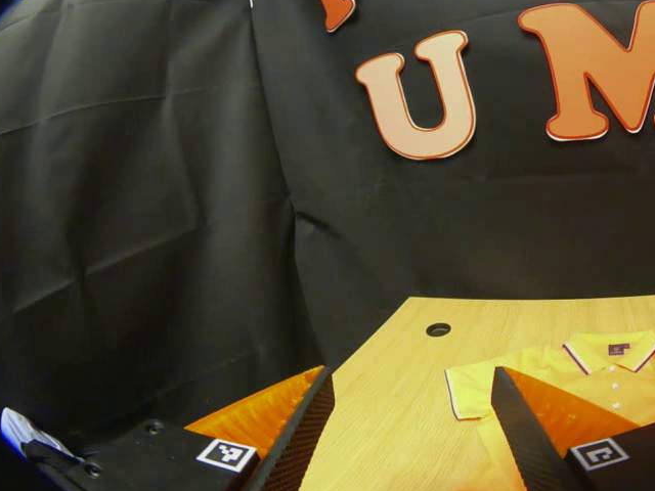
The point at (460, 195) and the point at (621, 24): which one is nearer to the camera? The point at (621, 24) is closer to the camera.
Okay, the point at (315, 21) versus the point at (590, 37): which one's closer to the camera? The point at (590, 37) is closer.
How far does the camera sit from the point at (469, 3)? Roughly 44.0 cm from the viewpoint.
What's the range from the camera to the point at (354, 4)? It's 60.5 cm away.
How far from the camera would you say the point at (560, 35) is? Its depth is about 35.7 cm.
